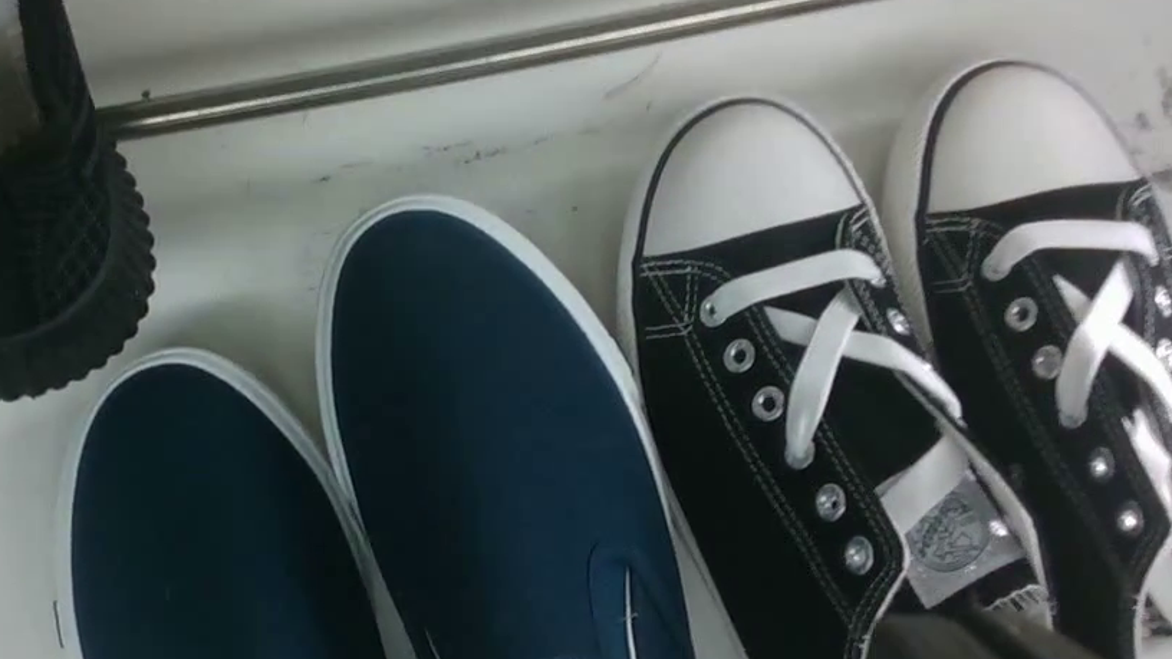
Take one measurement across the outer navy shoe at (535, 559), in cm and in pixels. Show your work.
Physical span ≈ 8.5 cm
Opposite edges: (394, 603), (667, 519)
Span in pixels = √((667 − 394)² + (603 − 519)²) = 286 px
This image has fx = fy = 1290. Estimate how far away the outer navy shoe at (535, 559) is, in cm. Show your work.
Distance from the camera = focal length × physical span / span in pixels = 1290 × 8.5 / 286 = 38.3 cm
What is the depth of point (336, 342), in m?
0.401
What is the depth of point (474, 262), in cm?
39.5
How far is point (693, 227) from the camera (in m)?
0.410
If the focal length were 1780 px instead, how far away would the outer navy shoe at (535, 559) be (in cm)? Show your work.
Distance from the camera = focal length × physical span / span in pixels = 1780 × 8.5 / 286 = 52.9 cm
